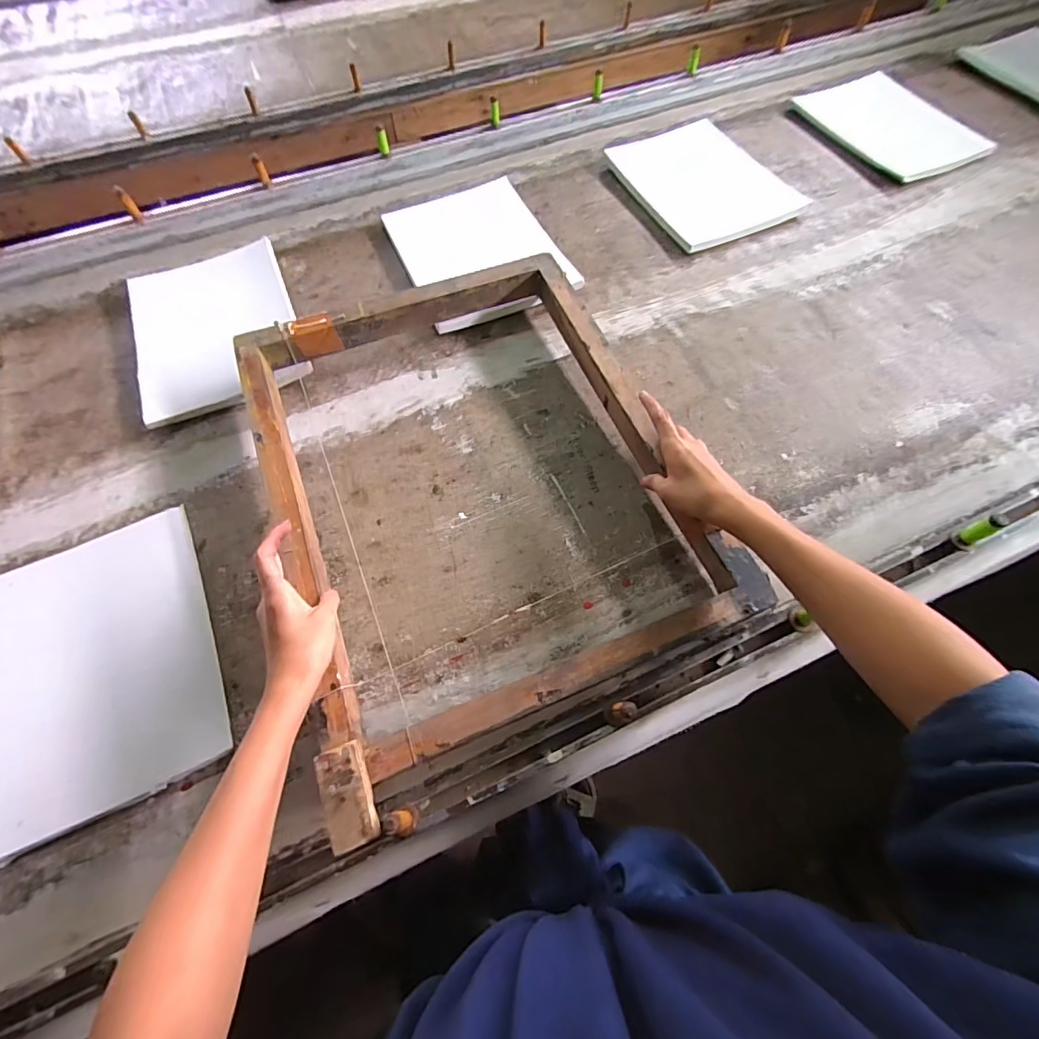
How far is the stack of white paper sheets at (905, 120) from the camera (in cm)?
84.2
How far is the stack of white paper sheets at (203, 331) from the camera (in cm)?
64.4
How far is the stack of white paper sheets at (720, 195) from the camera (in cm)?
77.2
